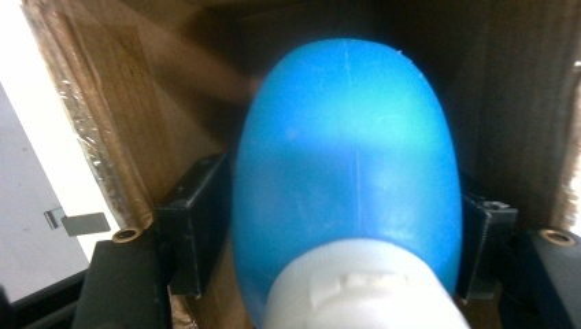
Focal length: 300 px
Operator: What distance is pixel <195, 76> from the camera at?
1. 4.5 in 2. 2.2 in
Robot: 1.
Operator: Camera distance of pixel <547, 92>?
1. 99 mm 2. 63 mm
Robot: 2.
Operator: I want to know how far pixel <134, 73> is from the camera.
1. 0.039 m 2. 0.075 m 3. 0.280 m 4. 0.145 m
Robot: 2.
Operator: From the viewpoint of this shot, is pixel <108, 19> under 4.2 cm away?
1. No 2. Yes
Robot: 1.
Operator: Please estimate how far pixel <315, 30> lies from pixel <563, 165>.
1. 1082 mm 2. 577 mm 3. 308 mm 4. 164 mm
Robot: 4.
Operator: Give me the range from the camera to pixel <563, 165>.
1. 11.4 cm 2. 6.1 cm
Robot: 2.
